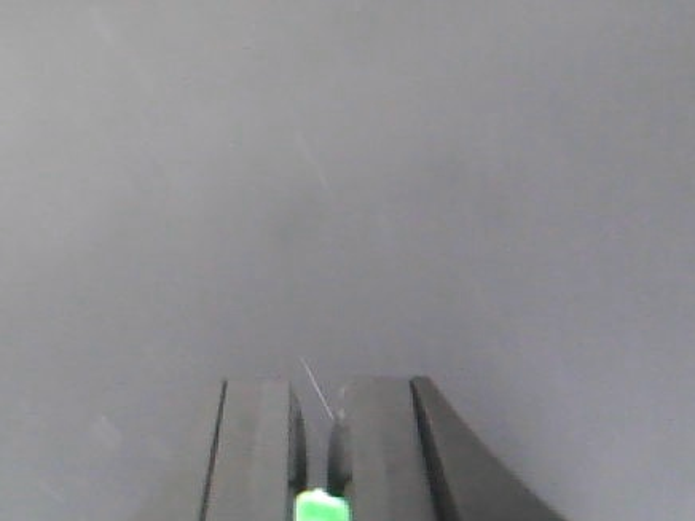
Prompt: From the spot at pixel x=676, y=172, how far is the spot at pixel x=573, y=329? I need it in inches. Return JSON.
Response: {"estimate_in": 2.0}

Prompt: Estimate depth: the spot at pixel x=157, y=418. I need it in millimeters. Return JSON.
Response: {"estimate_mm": 218}

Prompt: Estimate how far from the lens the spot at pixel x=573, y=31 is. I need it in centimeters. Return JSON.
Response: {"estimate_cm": 23.6}

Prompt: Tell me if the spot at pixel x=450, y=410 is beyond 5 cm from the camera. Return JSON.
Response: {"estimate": true}

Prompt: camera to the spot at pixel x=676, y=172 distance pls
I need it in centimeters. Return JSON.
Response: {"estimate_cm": 20.7}

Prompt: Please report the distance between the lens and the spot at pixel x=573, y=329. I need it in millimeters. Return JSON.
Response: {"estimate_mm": 197}

